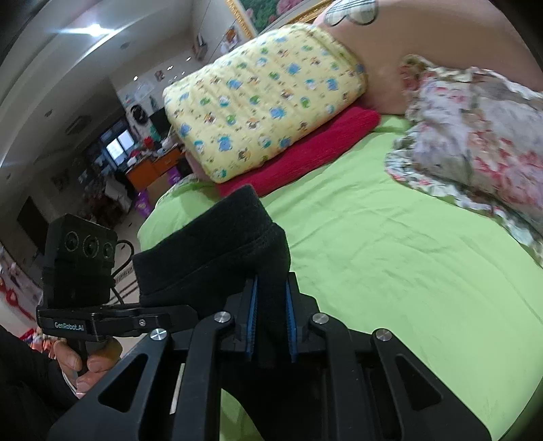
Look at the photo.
> For this image, is the camera closer to the sheet at (390, 271) or not, when compared with the pants at (217, 251)?
nope
> Need to know the nearer one: the point at (327, 161) or the point at (147, 88). Answer in a sentence.
Looking at the point at (327, 161) and the point at (147, 88), the camera sits closer to the point at (327, 161).
> What's the straight distance from the pants at (217, 251) over to the sheet at (390, 271)? Answer in a sentence.
The sheet at (390, 271) lies at a distance from the pants at (217, 251) of about 0.23 m.
> How far is the point at (327, 161) away from the point at (288, 209)? Answer in a sentence.
The Euclidean distance from the point at (327, 161) to the point at (288, 209) measures 0.16 m.
> Please estimate how far the point at (265, 302) lies from the point at (147, 88). Answer in a sentence.
The 3D distance between the point at (265, 302) and the point at (147, 88) comes to 2.96 m.
> Roughly how much farther back than the point at (240, 155) is the point at (148, 73)? Answer in a sentence.
Seen from the camera, the point at (148, 73) lies further off than the point at (240, 155) by about 1.39 m.
> Could you check which is nearer to the camera, the point at (265, 302) or the point at (288, 209)? Answer in a sentence.
In the comparison between the point at (265, 302) and the point at (288, 209), the closer to the camera is the point at (265, 302).
> What's the depth to the point at (210, 221)? Answer in a sentence.
Looking through the camera, the point at (210, 221) is about 0.14 m away.
